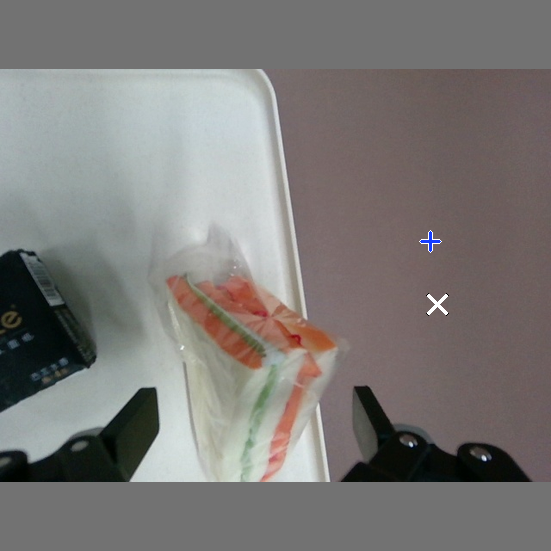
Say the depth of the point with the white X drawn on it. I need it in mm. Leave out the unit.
271
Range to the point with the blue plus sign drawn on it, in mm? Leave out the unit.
270
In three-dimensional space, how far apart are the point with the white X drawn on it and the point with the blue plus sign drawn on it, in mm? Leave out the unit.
52
